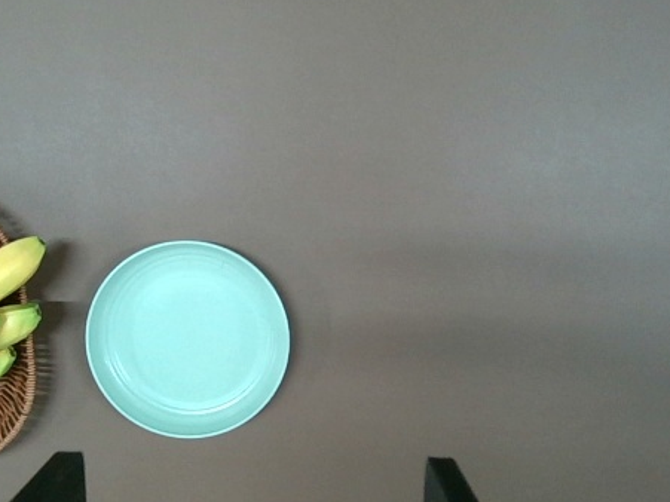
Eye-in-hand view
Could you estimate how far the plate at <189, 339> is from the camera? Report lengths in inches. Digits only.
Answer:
22.8
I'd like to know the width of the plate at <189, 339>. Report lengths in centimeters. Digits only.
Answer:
20.0
